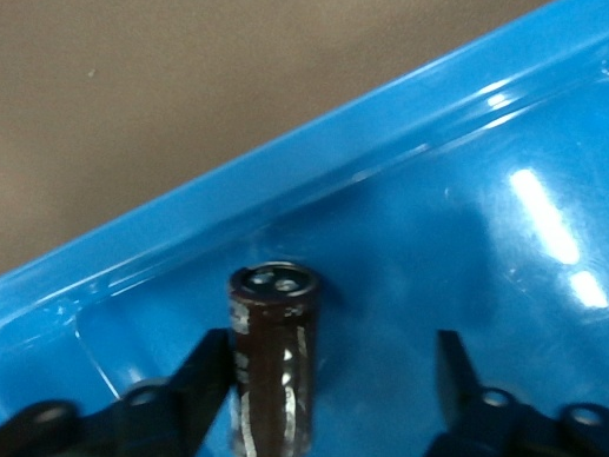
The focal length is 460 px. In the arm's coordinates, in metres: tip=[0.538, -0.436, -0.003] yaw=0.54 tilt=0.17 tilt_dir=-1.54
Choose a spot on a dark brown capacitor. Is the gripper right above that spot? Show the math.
Dark brown capacitor: at (272, 364)
Going straight down, the gripper lands at: (334, 357)
Error right in the image ≈ -0.013 m
Error up in the image ≈ 0.019 m
Image right, in the arm's axes = (cos(yaw), sin(yaw)) = (cos(0.54), sin(0.54)) = (0.858, 0.514)
Image up, in the arm's axes = (-sin(yaw), cos(yaw)) = (-0.514, 0.858)
Move = error right × image right + error up × image up = -0.013 × (0.858, 0.514) + 0.019 × (-0.514, 0.858) = (-0.021, 0.010) m
New position = tip + move = (0.538, -0.436) + (-0.021, 0.010) = (0.517, -0.426) m
Distance to move = √((-0.021)² + 0.010²) = 0.023 m
Lined up (within 0.02 m)? 0.023 ≥ 0.02, so no
